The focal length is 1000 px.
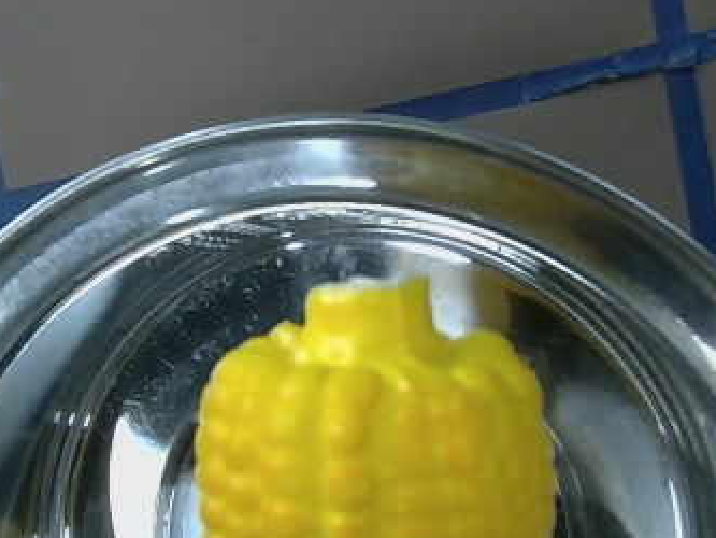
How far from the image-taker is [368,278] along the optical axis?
246 millimetres

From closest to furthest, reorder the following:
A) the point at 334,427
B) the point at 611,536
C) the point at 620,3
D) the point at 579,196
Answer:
the point at 334,427
the point at 579,196
the point at 611,536
the point at 620,3

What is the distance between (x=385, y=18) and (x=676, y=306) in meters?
0.175

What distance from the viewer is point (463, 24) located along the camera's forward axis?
342mm

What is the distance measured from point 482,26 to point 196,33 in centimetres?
9.9

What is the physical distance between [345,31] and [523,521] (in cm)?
24.4

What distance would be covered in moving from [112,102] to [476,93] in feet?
0.419

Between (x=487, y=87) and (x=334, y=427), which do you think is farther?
(x=487, y=87)

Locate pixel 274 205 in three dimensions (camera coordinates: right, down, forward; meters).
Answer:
(-0.018, -0.014, 0.217)

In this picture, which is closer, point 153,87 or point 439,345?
point 439,345

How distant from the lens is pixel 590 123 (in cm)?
33.8

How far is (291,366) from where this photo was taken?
13.2 centimetres

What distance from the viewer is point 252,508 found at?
13.0cm

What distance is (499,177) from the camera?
0.674 ft

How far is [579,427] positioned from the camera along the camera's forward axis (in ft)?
0.889

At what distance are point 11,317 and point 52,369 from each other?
2.6 cm

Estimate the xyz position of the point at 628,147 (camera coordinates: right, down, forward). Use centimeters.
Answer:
(8.9, -4.0, 33.7)

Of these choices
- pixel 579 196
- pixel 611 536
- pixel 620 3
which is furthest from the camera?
pixel 620 3

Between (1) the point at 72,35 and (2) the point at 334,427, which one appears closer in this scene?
(2) the point at 334,427

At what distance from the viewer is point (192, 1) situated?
35.1 cm

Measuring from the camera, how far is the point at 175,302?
26.9cm

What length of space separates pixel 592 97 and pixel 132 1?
0.533 ft

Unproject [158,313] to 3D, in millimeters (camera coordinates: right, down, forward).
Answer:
(-54, 12, 269)
